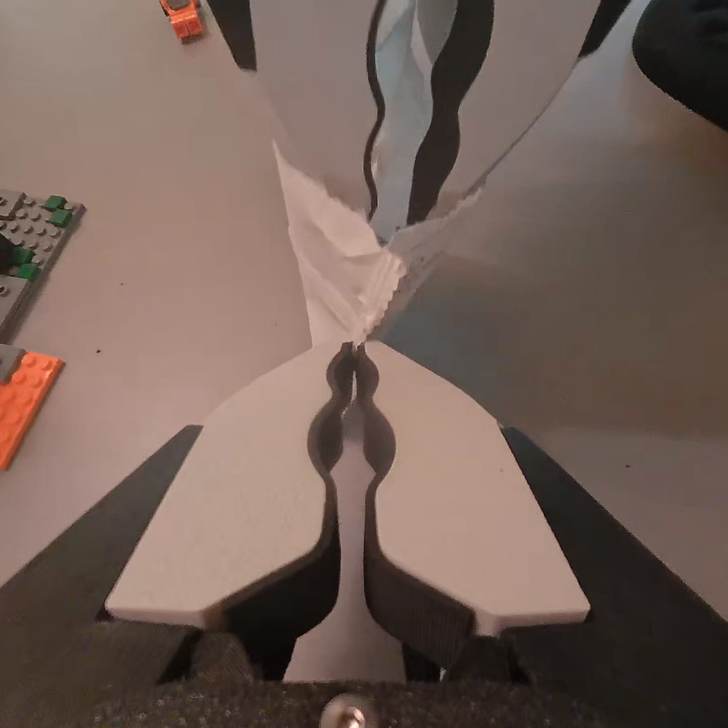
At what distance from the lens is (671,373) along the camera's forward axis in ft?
0.573

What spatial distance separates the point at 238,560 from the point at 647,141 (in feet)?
0.793

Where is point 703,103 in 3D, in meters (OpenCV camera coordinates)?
(0.145, -0.111, 0.220)

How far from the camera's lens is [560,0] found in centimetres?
9.5

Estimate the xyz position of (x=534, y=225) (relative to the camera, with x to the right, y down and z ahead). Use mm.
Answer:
(71, -57, 210)

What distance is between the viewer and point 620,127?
0.227 metres

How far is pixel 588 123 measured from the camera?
23.1 cm

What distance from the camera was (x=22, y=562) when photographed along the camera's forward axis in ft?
0.570

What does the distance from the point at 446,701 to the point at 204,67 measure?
32.5cm

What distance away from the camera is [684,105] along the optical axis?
0.228 meters

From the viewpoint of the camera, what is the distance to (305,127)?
0.104 metres

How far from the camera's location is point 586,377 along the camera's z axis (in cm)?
17.8

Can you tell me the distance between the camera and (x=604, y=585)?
0.066 meters

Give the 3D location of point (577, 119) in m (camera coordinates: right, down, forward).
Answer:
(0.097, -0.110, 0.232)
